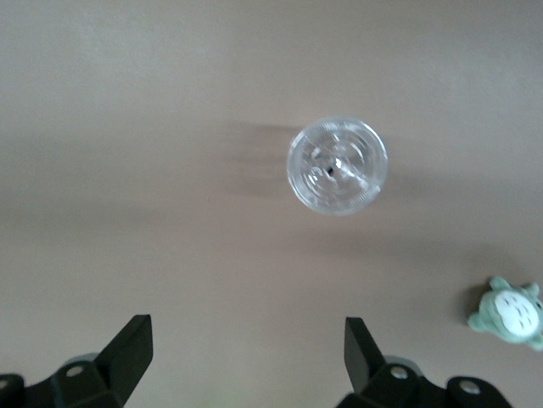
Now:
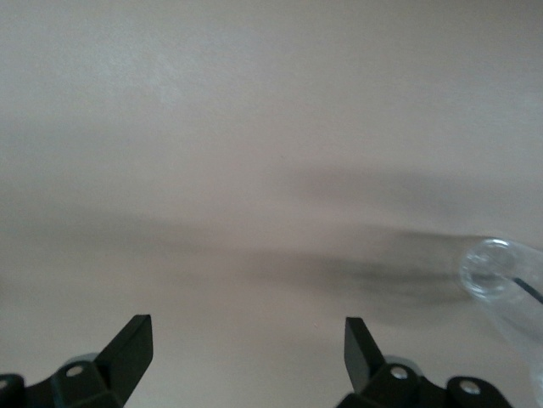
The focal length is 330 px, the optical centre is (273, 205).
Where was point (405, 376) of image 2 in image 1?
on the gripper
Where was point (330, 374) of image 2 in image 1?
[222, 237]
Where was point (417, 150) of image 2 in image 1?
[258, 67]
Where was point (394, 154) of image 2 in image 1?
[244, 71]
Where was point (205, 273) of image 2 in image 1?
[126, 166]
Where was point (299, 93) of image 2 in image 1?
[175, 31]
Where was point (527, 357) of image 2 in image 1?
[354, 215]
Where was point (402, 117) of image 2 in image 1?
[246, 44]
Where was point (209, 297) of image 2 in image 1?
[130, 184]
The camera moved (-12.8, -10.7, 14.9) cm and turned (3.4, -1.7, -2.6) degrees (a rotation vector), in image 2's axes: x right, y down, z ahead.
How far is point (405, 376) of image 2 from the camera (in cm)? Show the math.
Match in image 1: it moves with the camera, so can't triangulate
Depth by eye ~ 10.1 cm
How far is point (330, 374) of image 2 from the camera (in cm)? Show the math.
Match in image 1: (222, 237)
Lens distortion: small
Corrected for the turn = (222, 237) rotated by (-3.4, 1.7, 2.6) degrees = (230, 255)
Parallax in y = 255 - 374 = -119 px
Pixels from centre = 255 - 205 = 50 px
Depth = (focal length * move down - pixels from centre * move ahead) / parallax = (330 * (-10.7) - 50 * 14.9) / (-119) = (-3531 - 745) / (-119) = -4276 / (-119) = 35.9 cm
